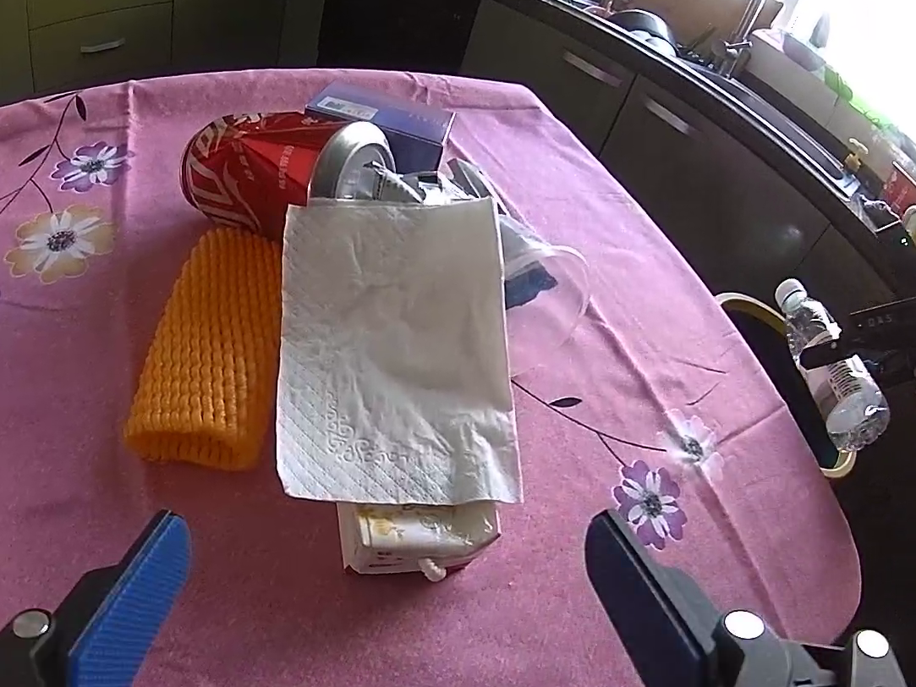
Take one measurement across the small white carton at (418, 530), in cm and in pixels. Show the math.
Real size ~ 2.2 cm
Edge pixels: (418, 507), (418, 571)
Apparent size = 571 - 507 = 64 px
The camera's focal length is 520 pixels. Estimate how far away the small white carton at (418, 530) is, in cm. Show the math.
Distance = focal length * real size / apparent size = 520 * 2.2 / 64 = 17.9 cm
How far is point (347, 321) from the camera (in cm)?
20.8
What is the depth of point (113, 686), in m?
0.071
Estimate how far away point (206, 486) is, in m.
0.199
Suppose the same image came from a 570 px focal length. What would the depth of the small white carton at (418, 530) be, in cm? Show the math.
Distance = focal length * real size / apparent size = 570 * 2.2 / 64 = 19.6 cm
